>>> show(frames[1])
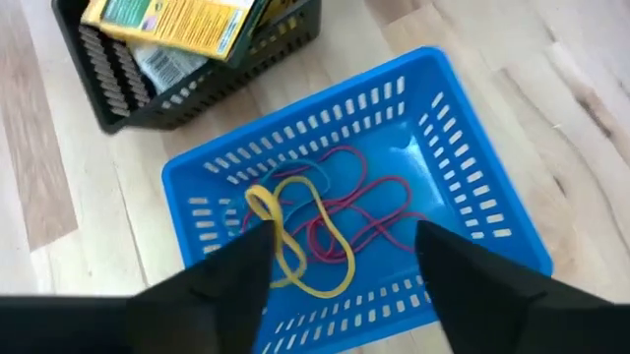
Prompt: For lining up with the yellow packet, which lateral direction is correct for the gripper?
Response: left

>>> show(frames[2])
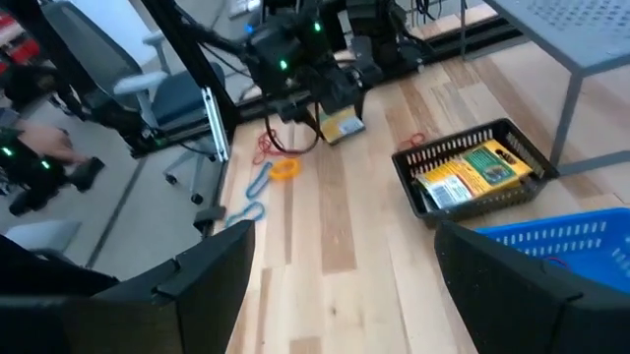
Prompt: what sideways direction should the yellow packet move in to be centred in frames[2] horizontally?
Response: left

